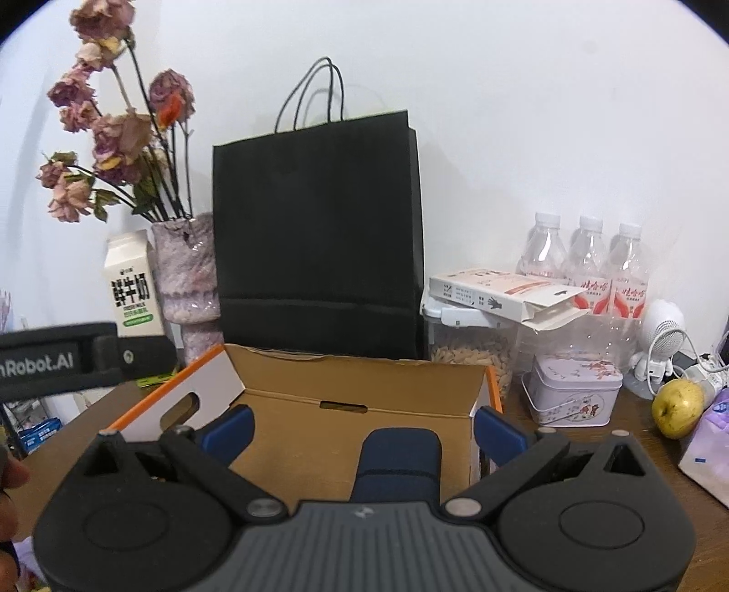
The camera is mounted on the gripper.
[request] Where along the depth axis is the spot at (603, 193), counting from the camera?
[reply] 34.3 centimeters
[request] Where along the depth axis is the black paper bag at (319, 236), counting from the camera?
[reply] 35.2 centimeters
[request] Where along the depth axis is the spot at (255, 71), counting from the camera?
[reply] 39.2 centimeters
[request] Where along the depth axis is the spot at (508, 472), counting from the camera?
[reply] 6.7 centimeters
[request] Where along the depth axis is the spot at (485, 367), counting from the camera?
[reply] 33.5 centimeters
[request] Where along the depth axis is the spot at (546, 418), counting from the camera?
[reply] 32.7 centimeters
